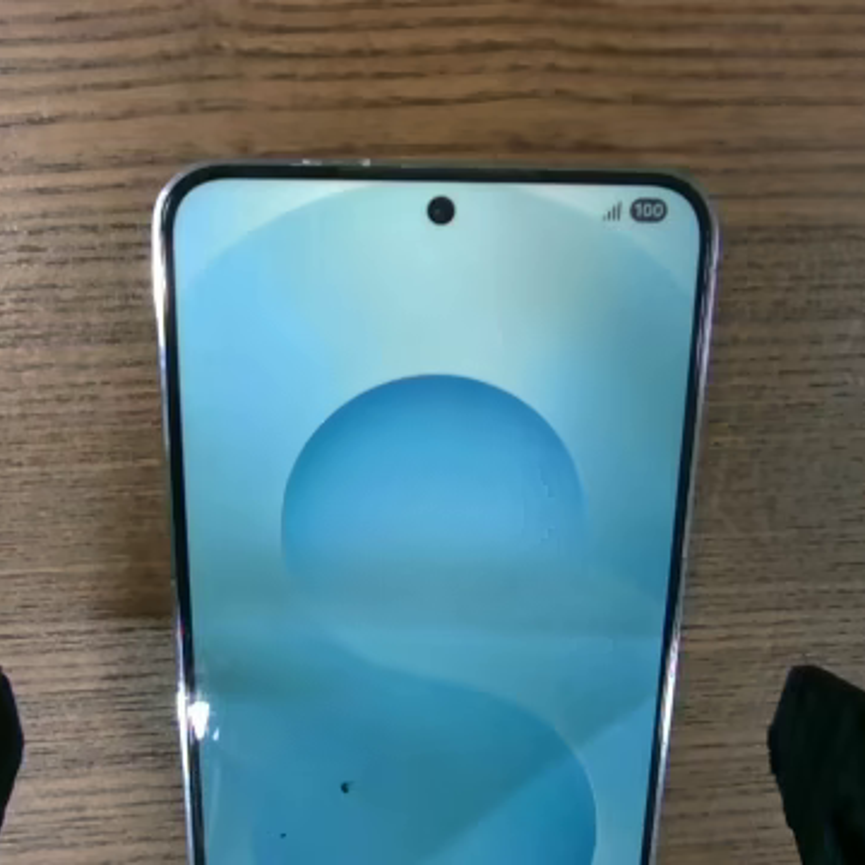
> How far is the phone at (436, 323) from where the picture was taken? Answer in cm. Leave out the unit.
9.9
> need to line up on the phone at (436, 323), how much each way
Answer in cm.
right: 0.5 and up: 4.1
